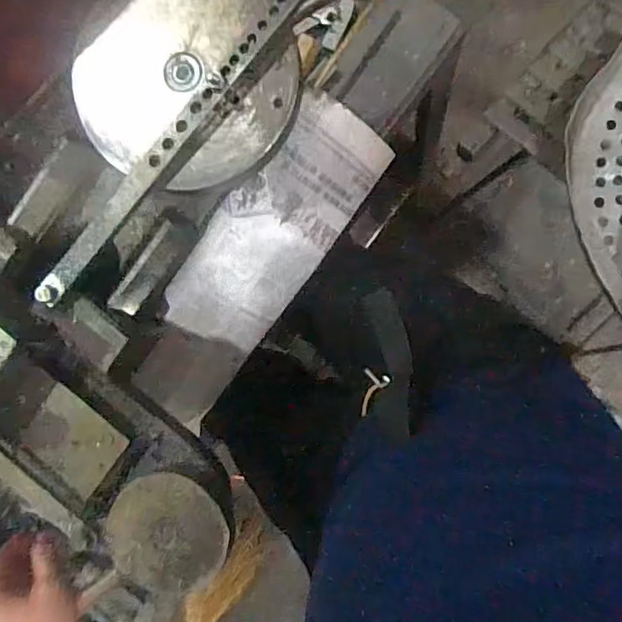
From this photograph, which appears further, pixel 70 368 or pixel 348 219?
pixel 348 219

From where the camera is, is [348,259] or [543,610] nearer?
[543,610]

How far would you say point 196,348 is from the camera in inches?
23.41

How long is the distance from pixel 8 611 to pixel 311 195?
1.470 feet

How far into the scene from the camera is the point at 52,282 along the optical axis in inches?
18.30

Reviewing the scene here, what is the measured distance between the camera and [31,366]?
45.4cm

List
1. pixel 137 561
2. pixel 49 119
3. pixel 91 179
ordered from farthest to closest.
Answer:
pixel 49 119, pixel 91 179, pixel 137 561

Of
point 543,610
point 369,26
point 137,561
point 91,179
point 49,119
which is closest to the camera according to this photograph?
point 543,610

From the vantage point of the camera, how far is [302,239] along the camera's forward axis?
579 mm

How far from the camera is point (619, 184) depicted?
539 mm

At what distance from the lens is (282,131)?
17.88 inches

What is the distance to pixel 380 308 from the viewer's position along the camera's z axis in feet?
1.89

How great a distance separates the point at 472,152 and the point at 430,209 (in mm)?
78

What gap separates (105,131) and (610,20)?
20.44 inches

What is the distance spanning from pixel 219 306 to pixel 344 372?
158mm

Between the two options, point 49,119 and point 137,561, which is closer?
point 137,561

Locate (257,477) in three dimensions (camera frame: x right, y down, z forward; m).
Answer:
(-0.067, 0.212, 0.679)

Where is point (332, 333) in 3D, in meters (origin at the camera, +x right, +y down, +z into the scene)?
(0.025, 0.026, 0.615)

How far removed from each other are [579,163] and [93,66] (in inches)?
18.39

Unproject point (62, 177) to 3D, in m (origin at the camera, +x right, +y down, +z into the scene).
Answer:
(-0.226, -0.121, 0.503)

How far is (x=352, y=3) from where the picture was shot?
566 mm

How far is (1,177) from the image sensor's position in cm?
64.3

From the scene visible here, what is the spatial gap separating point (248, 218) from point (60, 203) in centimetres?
17.4
